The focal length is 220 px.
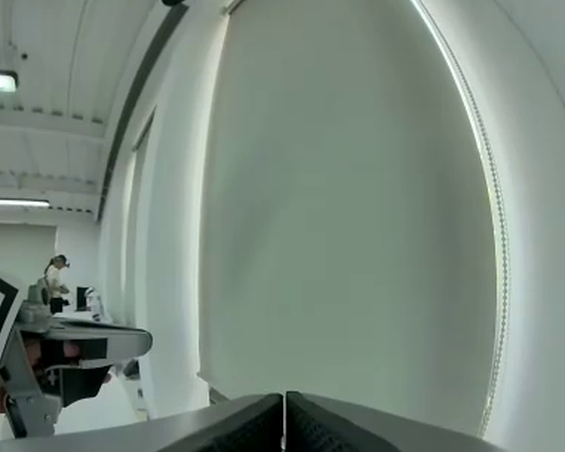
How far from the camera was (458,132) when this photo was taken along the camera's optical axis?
270 mm

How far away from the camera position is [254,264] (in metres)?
0.53

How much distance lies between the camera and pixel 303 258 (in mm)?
426

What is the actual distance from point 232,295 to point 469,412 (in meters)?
0.56

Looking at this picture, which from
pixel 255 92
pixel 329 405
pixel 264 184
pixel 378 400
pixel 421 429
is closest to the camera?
pixel 421 429

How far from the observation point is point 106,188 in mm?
3459

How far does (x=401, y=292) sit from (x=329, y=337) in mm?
147

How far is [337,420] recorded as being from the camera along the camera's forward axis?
6.3 centimetres

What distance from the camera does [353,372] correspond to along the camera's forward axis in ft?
0.99

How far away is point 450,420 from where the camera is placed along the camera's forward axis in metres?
0.18

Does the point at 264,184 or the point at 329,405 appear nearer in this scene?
the point at 329,405

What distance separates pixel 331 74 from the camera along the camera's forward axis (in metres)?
0.47

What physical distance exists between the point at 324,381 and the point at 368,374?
93 millimetres

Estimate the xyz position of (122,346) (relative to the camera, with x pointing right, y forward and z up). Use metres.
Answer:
(-0.151, 0.161, -0.104)

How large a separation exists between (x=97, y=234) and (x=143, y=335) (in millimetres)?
6064

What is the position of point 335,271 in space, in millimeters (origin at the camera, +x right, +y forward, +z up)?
(92, 370, -76)

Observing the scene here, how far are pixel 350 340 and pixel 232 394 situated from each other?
17.36 inches

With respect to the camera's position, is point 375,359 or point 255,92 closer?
point 375,359

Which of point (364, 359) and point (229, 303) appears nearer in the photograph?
point (364, 359)

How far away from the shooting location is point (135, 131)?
2096 mm

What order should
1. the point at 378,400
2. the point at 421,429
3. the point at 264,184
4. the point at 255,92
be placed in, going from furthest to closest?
the point at 255,92 → the point at 264,184 → the point at 378,400 → the point at 421,429

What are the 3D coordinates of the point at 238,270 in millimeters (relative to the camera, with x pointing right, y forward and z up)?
(-118, 575, -115)

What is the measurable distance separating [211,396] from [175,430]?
896 mm
